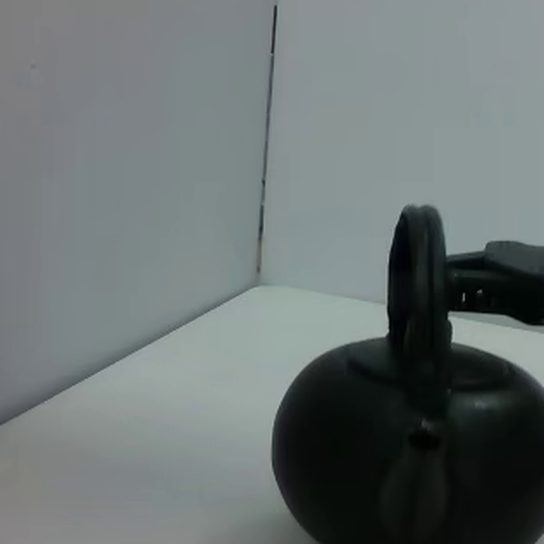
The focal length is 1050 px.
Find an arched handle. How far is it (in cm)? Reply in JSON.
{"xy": [420, 333], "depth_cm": 44.6}
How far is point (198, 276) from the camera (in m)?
0.835
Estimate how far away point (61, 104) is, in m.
0.625
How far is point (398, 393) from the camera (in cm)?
44.2
